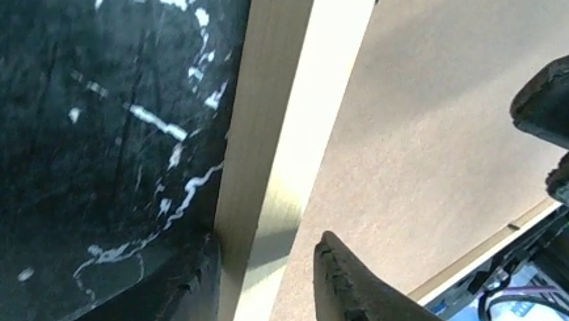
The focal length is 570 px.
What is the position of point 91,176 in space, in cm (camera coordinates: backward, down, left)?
(-10.5, 0.3, 3.6)

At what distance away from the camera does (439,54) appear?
156 millimetres

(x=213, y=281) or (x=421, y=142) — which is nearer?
(x=213, y=281)

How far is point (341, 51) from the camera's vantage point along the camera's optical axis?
0.106 meters

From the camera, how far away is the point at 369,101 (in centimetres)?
14.9

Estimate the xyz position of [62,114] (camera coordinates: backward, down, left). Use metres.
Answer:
(-0.091, -0.007, 0.036)

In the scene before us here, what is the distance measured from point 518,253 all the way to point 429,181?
335 mm

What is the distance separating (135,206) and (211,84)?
3.2 centimetres

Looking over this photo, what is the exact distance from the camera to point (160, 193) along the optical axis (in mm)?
123

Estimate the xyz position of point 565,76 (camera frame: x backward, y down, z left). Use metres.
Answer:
(-0.100, -0.015, -0.049)

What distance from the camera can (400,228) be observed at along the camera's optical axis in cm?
23.9

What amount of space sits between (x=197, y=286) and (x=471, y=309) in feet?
1.683

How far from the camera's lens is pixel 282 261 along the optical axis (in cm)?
14.9

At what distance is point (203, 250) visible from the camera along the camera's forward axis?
0.122 m

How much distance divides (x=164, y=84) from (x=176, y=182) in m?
0.029

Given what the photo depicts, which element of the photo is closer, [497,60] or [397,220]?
[497,60]

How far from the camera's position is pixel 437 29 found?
0.479ft

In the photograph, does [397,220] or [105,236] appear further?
[397,220]

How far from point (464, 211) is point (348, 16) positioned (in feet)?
0.695

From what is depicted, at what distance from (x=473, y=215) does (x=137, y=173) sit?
0.236 meters

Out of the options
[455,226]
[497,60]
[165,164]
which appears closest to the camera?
[165,164]

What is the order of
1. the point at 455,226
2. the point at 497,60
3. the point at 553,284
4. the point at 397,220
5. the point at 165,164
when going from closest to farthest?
1. the point at 165,164
2. the point at 497,60
3. the point at 397,220
4. the point at 455,226
5. the point at 553,284

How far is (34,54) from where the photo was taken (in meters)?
0.081
